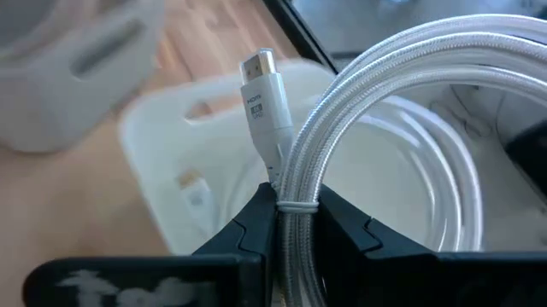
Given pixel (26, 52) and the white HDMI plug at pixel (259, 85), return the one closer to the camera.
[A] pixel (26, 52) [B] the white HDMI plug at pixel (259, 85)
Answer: B
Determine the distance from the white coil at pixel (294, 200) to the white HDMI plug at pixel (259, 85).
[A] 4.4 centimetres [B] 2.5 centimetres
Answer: A
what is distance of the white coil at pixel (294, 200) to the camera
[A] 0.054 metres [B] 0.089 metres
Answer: B
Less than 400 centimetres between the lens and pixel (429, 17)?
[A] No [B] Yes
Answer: B
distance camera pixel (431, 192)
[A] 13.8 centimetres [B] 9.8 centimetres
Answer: A
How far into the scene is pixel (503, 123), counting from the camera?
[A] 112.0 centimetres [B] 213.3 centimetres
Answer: B
